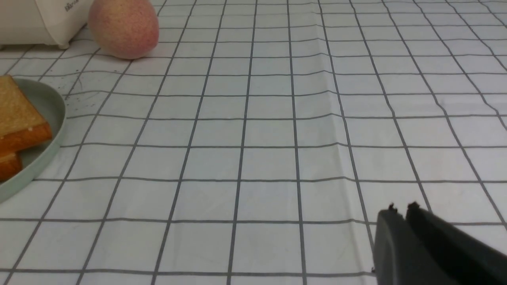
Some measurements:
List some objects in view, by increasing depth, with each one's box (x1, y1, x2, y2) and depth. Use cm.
toasted bread slice: [0, 153, 23, 181]; 28.1 cm
toasted bread slice: [0, 75, 52, 153]; 28.9 cm
green plate: [0, 78, 67, 203]; 35.6 cm
pink peach: [88, 0, 159, 59]; 38.8 cm

